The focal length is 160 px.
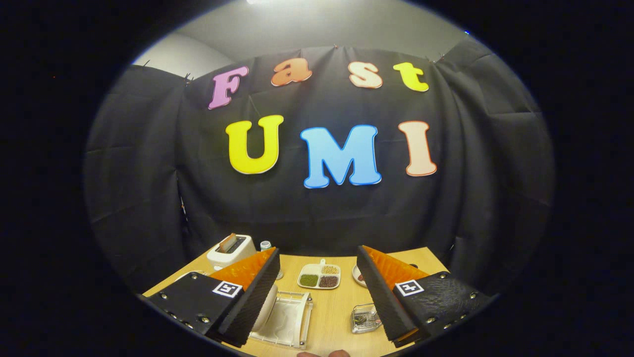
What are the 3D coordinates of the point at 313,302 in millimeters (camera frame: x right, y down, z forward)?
(-23, 404, 361)

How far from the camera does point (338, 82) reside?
0.572 m

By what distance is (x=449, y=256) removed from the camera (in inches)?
24.00

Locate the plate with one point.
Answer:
(267, 308)

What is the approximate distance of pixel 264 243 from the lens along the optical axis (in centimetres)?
45.7

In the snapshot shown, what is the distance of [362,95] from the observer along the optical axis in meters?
0.578

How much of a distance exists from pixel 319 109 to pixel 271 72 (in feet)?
1.179

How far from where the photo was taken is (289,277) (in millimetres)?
487

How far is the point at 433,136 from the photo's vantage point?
1.891ft

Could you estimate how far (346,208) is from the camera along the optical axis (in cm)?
65.5

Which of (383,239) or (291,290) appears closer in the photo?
(291,290)

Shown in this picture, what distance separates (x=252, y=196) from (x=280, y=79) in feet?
2.088

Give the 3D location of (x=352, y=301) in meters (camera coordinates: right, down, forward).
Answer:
(0.092, 0.399, 0.356)

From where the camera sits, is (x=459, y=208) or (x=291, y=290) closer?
(x=291, y=290)

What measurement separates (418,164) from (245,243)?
2.514 feet

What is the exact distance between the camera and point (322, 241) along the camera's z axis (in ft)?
2.243

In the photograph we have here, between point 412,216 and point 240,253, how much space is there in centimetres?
70.7

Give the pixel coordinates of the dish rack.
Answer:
(290, 317)

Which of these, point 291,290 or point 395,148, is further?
point 395,148
